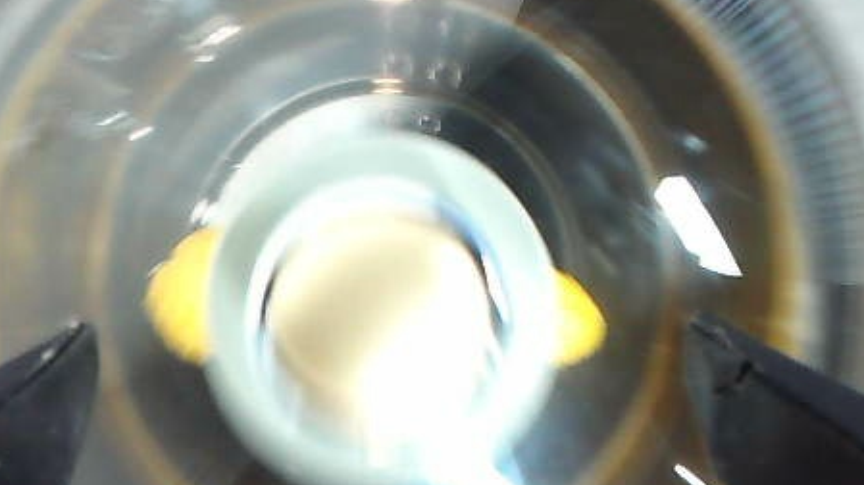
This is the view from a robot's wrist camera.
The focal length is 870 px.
<question>Suppose the knob at 381,328 is dragged straight away from the corn at 177,295. Which way does it move in the camera's view, right or left?</question>
<answer>Right.</answer>
<question>In a horizontally mirrored copy of this shot, the corn at 177,295 sits on which side of the knob at 381,328, right or left?</question>
<answer>Right.</answer>
<question>If the knob at 381,328 were perfectly sharp in this shot, would any blur on the corn at 177,295 come from it being in front of the focus or behind the focus?</question>
<answer>Behind the focus.</answer>
